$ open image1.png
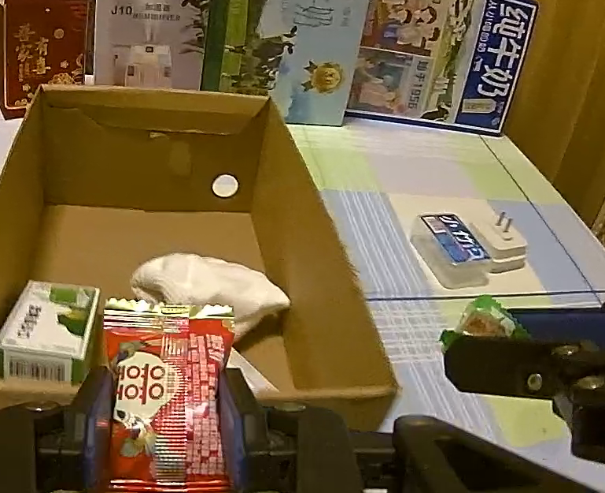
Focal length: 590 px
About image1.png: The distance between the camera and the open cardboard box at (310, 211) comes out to 41.8 cm.
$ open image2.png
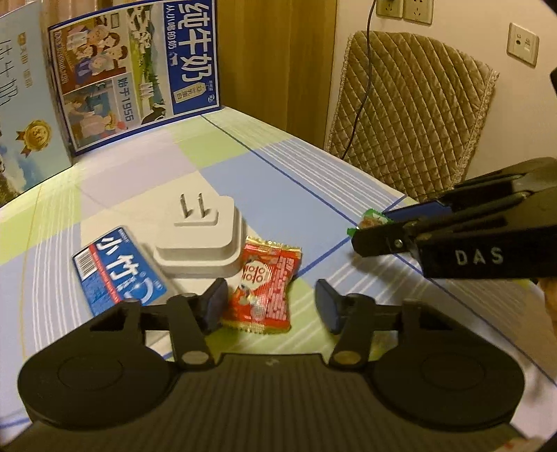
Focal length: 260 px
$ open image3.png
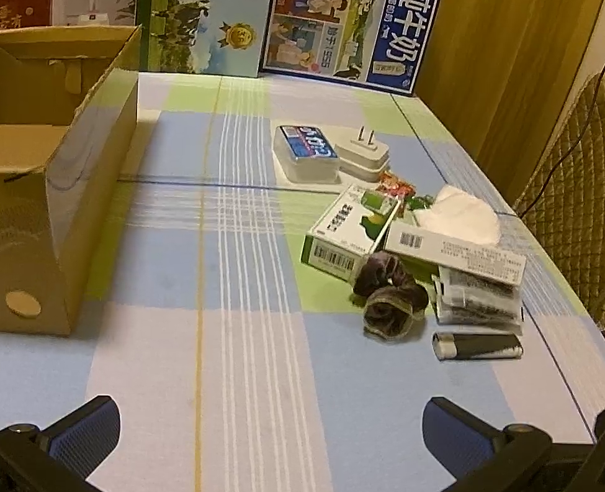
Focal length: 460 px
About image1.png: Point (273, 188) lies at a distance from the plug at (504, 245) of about 26.8 cm.
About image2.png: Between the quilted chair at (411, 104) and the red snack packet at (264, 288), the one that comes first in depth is the red snack packet.
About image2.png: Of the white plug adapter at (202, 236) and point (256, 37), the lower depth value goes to the white plug adapter at (202, 236).
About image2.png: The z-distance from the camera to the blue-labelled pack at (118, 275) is 13.7 cm.
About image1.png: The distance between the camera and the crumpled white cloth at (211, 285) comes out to 42.8 cm.
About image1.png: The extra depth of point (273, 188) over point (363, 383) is 20.3 cm.
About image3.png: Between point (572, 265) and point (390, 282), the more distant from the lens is point (572, 265).
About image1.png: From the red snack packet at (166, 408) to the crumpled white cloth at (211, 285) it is 28.9 cm.
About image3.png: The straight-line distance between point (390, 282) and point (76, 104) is 42.0 cm.
